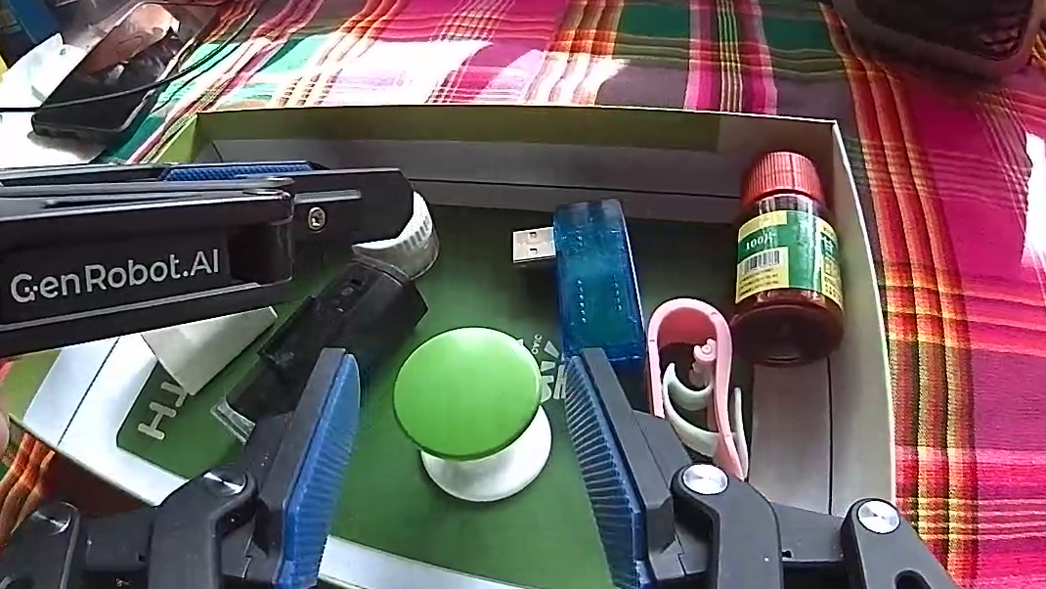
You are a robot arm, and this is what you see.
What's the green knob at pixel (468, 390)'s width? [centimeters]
3
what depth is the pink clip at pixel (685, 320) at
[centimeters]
15
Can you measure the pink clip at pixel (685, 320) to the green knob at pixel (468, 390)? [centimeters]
6
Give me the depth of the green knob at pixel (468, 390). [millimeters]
129
